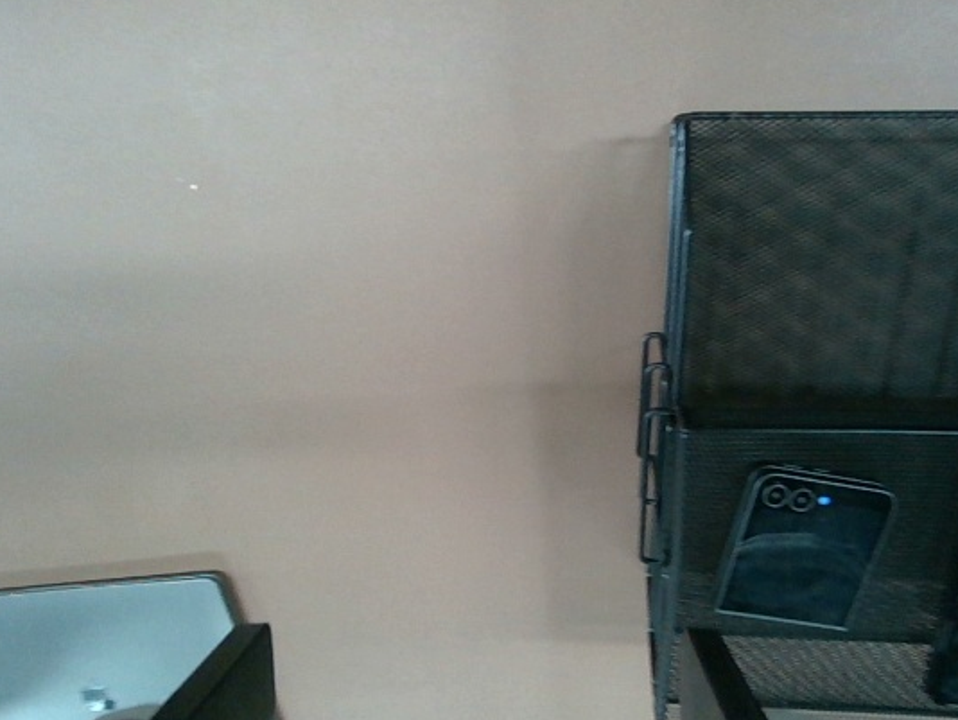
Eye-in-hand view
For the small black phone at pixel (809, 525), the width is 3.0 inches.
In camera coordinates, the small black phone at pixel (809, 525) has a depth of 13.7 inches.
